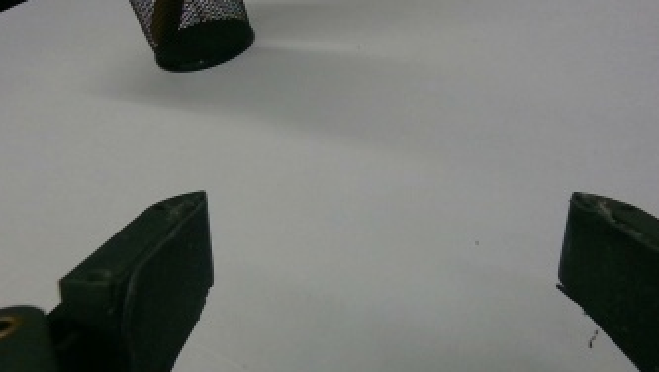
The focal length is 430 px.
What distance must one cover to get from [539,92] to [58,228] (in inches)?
10.50

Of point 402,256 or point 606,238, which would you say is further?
point 402,256

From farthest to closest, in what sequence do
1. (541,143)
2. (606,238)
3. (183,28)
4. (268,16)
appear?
(268,16)
(183,28)
(541,143)
(606,238)

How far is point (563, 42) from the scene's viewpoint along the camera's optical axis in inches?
10.49

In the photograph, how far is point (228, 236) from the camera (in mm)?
199

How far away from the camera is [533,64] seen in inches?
10.02

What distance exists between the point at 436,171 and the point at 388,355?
3.67 inches

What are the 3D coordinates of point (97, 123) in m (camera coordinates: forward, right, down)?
(0.300, -0.158, -0.043)

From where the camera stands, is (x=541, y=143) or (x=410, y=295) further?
(x=541, y=143)

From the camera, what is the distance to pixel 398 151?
0.220 metres

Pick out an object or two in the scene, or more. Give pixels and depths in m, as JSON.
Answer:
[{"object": "cup", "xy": [188, 8], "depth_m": 0.304}]

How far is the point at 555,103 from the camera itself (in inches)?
8.82

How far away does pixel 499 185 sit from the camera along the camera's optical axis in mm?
190

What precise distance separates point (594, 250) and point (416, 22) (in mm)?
279

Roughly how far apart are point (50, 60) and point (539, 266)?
0.439 meters

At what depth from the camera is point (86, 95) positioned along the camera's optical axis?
1.099ft

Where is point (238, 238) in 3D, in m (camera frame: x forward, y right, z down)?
(0.197, -0.041, 0.024)

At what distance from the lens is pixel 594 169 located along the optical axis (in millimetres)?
186
